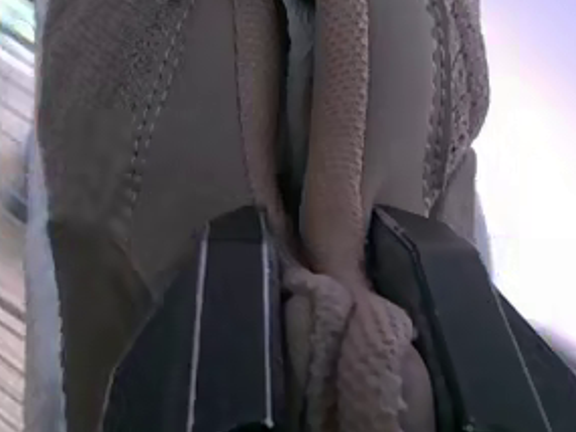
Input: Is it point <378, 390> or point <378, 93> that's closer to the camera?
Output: point <378, 390>
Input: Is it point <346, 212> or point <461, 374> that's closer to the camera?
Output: point <461, 374>
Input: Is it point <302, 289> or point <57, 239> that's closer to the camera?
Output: point <302, 289>
